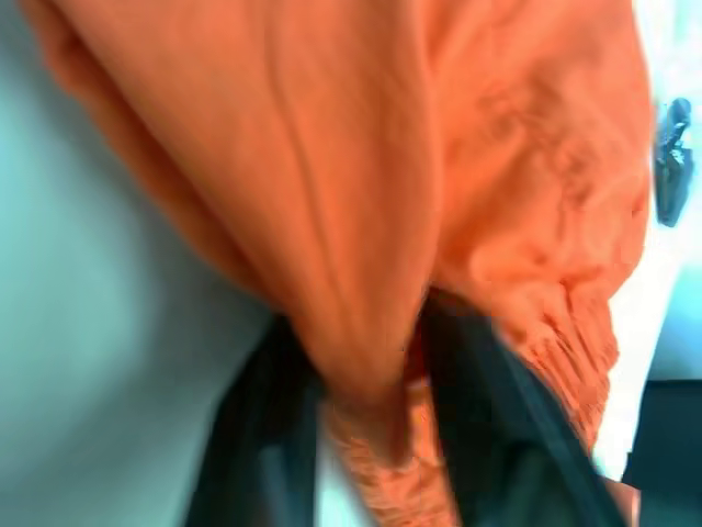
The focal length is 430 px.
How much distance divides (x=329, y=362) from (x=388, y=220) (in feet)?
0.078

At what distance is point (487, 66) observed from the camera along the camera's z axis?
99 millimetres

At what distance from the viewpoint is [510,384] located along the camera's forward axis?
65mm

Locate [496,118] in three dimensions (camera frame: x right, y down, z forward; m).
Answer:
(0.036, -0.035, 0.103)

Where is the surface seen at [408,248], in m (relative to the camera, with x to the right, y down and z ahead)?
(0.010, -0.002, 0.066)

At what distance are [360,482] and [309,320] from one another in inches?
2.58

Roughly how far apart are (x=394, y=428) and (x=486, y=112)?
0.241 feet

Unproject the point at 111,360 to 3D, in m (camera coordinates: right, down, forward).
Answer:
(-0.040, 0.016, 0.073)

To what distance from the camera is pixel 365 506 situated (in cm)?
11.5

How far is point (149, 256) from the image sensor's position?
0.245 ft

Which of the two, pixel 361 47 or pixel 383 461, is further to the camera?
pixel 383 461

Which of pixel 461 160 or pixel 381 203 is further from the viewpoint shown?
pixel 461 160

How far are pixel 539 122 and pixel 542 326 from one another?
0.056 metres

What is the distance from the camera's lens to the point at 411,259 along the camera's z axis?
0.066 m

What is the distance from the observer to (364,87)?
6.5 cm

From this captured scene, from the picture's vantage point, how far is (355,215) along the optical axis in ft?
0.211

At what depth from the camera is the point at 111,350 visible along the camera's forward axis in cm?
7.3

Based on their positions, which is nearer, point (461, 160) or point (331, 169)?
point (331, 169)

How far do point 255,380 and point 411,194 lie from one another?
3.6 cm

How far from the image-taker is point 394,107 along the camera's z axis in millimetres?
66

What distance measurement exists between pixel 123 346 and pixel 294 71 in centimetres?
5.3
